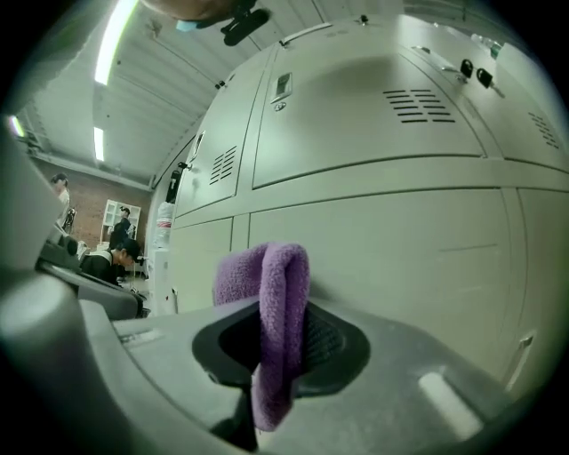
From where the picture was taken, the locker doors located at (x=381, y=205) are about 91 mm away.
Of the two, the spot at (x=259, y=179) and the spot at (x=373, y=204), the farther is the spot at (x=259, y=179).
The distance between the lens and the spot at (x=356, y=161) is 105 mm.
Seen from the camera, the spot at (x=313, y=210) lies at a depth of 119 mm.
The depth at the spot at (x=208, y=164) is 249 mm.
Seen from the camera, the spot at (x=311, y=199) lies at a depth of 121 mm.
The range from the camera to the spot at (x=258, y=228) is 147 mm.
